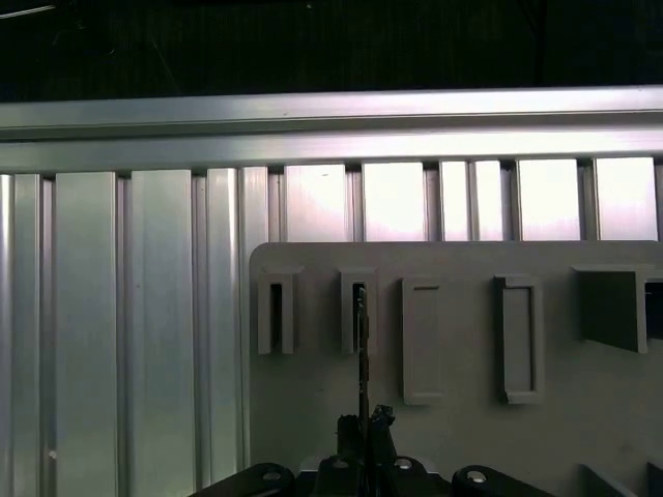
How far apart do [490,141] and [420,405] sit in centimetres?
13.8

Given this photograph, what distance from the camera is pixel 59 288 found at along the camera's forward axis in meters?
0.208

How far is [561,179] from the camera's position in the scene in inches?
8.26

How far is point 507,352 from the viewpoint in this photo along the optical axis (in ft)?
0.627

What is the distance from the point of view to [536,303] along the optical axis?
0.623 ft

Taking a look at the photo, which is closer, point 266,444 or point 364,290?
point 364,290

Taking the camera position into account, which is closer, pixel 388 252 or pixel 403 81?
pixel 388 252

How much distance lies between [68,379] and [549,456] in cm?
24.3

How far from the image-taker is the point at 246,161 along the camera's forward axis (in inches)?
8.29

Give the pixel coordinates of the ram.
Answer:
(362, 357)

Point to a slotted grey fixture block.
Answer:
(359, 312)

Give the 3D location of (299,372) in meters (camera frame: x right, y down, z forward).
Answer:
(-0.015, 0.058, 0.201)

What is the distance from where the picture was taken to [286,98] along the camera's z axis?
0.691ft

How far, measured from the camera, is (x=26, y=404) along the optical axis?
0.206 metres

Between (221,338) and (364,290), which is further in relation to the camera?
(221,338)

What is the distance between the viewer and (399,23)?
3.355ft

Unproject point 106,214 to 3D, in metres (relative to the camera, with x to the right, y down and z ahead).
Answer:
(-0.115, -0.020, 0.210)

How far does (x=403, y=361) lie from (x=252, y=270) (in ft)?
0.277

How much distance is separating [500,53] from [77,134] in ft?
3.526
